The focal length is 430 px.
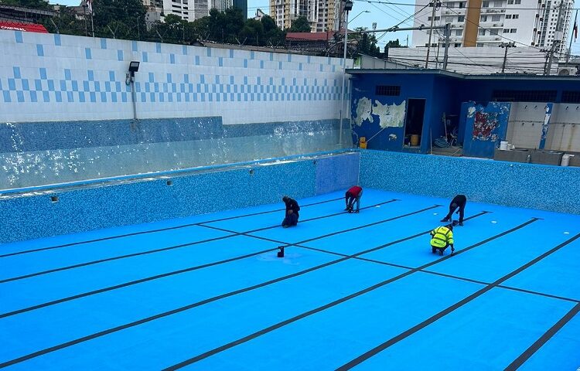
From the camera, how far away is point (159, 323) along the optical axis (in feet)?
19.1

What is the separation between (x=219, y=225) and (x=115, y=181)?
2710mm

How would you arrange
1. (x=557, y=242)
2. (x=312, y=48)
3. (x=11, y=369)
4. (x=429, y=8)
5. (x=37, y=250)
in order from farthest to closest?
1. (x=429, y=8)
2. (x=312, y=48)
3. (x=557, y=242)
4. (x=37, y=250)
5. (x=11, y=369)

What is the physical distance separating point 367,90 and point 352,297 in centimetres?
1176

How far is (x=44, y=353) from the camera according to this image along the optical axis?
5.04 metres

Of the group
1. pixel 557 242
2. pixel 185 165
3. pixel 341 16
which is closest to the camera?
pixel 557 242

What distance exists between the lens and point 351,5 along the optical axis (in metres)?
15.4

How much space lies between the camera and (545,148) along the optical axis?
51.0 ft

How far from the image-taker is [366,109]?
56.4ft

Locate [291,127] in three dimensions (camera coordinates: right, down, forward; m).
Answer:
(0.07, -2.06, 15.32)

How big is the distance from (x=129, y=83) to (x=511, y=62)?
35663 millimetres

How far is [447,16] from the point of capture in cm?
7144

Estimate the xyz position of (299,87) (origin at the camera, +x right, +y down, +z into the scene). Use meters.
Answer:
(0.34, -3.47, 15.35)

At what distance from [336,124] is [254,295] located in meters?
11.4

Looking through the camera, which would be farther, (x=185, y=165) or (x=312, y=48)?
(x=312, y=48)

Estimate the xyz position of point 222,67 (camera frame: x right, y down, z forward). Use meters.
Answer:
(-2.03, -3.54, 13.01)

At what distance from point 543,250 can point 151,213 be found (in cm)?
910

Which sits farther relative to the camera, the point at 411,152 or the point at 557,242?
the point at 411,152

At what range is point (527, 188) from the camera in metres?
13.5

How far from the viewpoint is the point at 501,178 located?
1390 cm

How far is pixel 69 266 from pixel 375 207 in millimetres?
8624

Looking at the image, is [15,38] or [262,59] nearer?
[15,38]

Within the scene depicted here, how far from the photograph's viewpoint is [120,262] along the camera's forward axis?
8.00 m
